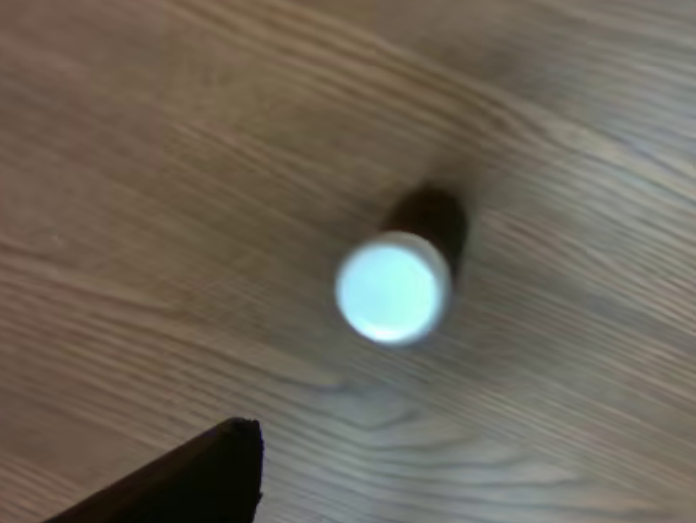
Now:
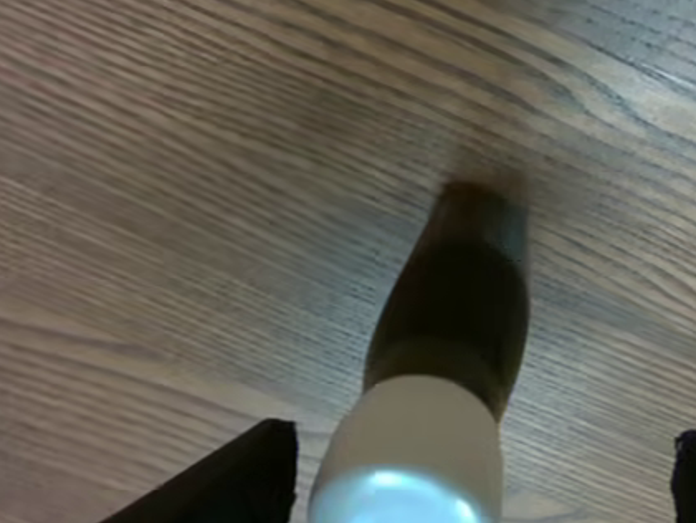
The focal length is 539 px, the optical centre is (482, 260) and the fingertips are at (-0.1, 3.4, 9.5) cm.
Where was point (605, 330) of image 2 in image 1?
[536, 292]
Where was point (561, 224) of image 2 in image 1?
[503, 212]
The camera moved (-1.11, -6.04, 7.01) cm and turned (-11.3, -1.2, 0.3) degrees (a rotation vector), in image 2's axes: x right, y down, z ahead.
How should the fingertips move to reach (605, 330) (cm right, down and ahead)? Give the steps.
Match in image 1: (536, 292)
Lens distortion: small
Corrected for the turn = (536, 292) rotated by (11.3, 1.2, -0.3) degrees = (548, 185)
Shift in y = 185 − 330 = -145 px
Pixels from centre = 185 − 260 = -75 px
Depth = (focal length × move down − pixels from centre × move ahead) ÷ shift = (539 × (-6.04) − (-75) × 7.01) ÷ (-145) = (-3255.56 − (-525.75)) ÷ (-145) = -2729.81 ÷ (-145) = 18.8 cm
Right of the camera = (x − centre x) × depth ÷ focal length = (605 − 482) × 18.8 ÷ 539 = 4.3 cm
Down from the camera = (y − centre y) × depth ÷ focal length = (330 − 260) × 18.8 ÷ 539 = 2.4 cm
From the fingertips = (right, down, depth) − fingertips = (4.3, 2.4, 18.8) − (-0.1, 3.4, 9.5) = (4.4, -1.0, 9.3) cm
Between the fingers? no
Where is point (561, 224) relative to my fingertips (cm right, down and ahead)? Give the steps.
Match in image 1: (503, 212)
Lens distortion: small
Corrected for the turn = (503, 212) rotated by (11.3, 1.2, -0.3) degrees = (515, 101)
Shift in y = 101 − 224 = -123 px
Pixels from centre = 101 − 260 = -159 px
Depth = (focal length × move down − pixels from centre × move ahead) ÷ shift = (539 × (-6.04) − (-159) × 7.01) ÷ (-123) = (-3255.56 − (-1114.59)) ÷ (-123) = -2140.97 ÷ (-123) = 17.4 cm
Right of the camera = (x − centre x) × depth ÷ focal length = (561 − 482) × 17.4 ÷ 539 = 2.6 cm
Down from the camera = (y − centre y) × depth ÷ focal length = (224 − 260) × 17.4 ÷ 539 = -1.2 cm
From the fingertips = (right, down, depth) − fingertips = (2.6, -1.2, 17.4) − (-0.1, 3.4, 9.5) = (2.7, -4.6, 7.9) cm
Between the fingers? no
